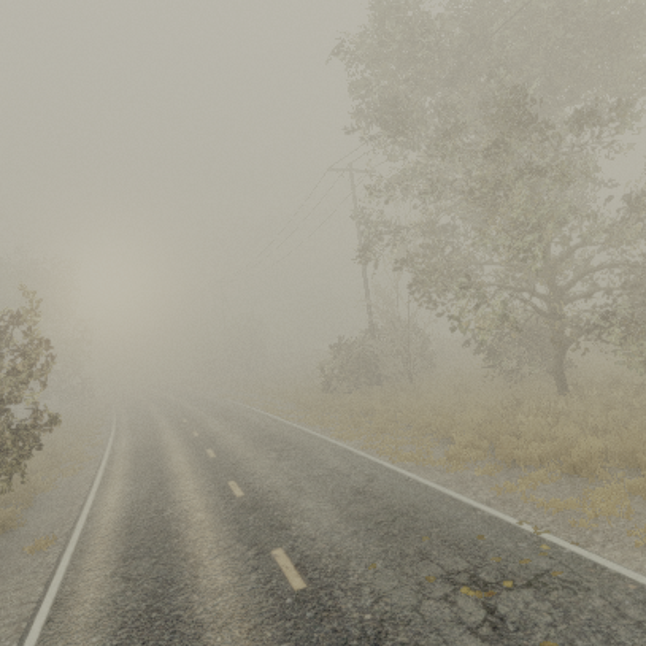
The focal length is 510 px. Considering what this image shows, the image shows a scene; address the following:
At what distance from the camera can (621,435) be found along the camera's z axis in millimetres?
11973

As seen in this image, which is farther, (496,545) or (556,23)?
(556,23)

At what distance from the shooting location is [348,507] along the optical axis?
1009 cm

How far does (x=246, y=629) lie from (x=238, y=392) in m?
33.8

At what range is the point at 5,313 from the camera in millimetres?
11755

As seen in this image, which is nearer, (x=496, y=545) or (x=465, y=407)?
(x=496, y=545)

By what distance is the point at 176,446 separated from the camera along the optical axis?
774 inches

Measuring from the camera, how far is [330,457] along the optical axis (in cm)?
1423

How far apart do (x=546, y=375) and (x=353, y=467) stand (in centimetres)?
1171

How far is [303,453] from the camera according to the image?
1526cm

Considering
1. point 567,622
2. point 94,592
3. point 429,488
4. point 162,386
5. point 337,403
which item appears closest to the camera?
point 567,622

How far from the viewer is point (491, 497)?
9971 mm

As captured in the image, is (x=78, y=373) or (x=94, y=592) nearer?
(x=94, y=592)

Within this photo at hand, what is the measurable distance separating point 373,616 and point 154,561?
462 centimetres

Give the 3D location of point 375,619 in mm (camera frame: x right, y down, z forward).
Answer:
(600, 3459, 6189)

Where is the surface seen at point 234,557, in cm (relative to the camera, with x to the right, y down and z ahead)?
(-148, 386, 860)

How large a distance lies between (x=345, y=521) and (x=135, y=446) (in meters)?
14.9

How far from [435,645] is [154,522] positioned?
747 centimetres

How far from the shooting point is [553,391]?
1766 centimetres

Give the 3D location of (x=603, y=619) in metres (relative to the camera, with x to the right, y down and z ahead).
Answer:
(2.94, 3.10, 5.62)

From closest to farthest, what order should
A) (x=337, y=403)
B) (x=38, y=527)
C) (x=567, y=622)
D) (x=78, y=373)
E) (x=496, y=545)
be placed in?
(x=567, y=622) < (x=496, y=545) < (x=38, y=527) < (x=337, y=403) < (x=78, y=373)

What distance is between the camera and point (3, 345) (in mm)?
11823
